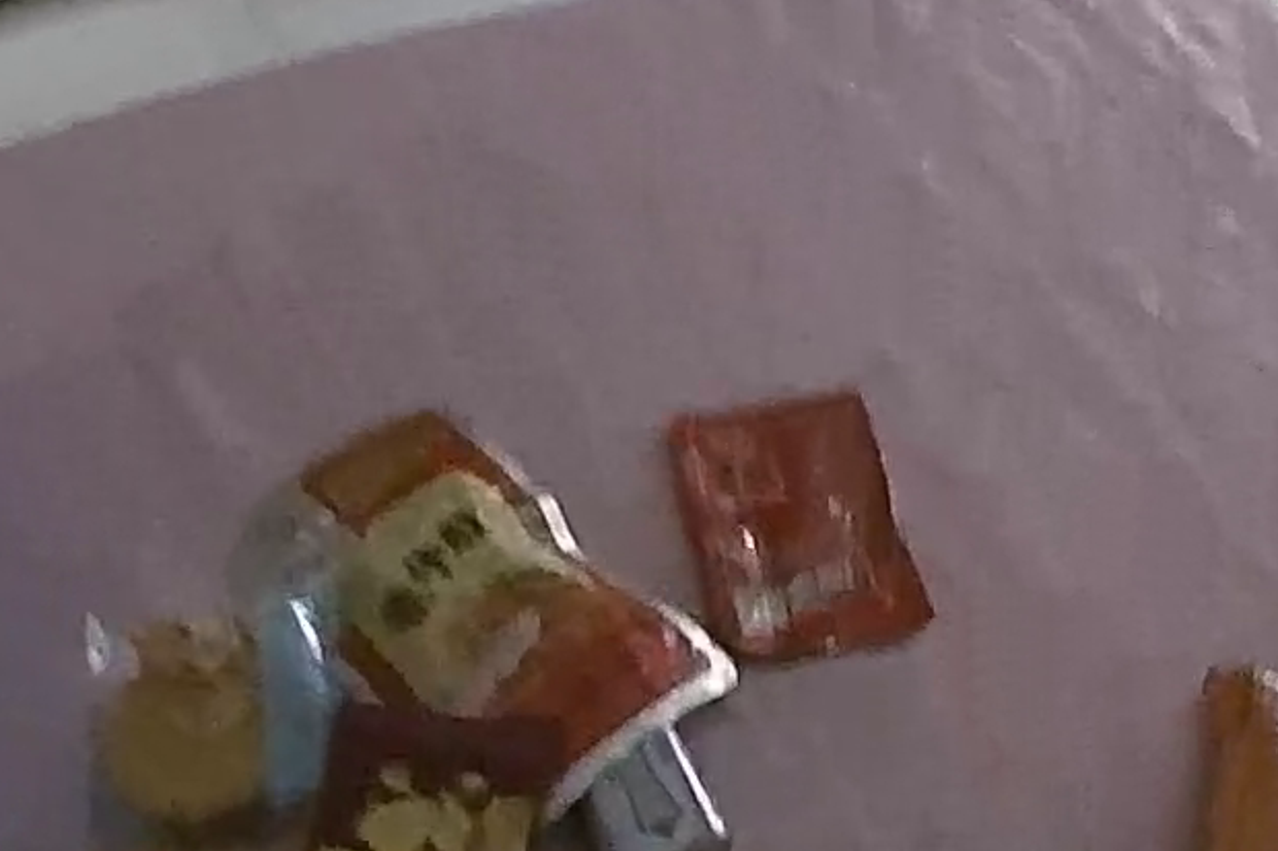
(1) If the camera were pointing due north, would the orange packet at (x=1246, y=829) be west or east of the red packet at (x=800, y=522)?
Solution: east
(2) Suppose something hits the orange packet at (x=1246, y=829) on the side next to the red packet at (x=800, y=522). Does the orange packet at (x=1246, y=829) move right or left in the image?
Solution: right
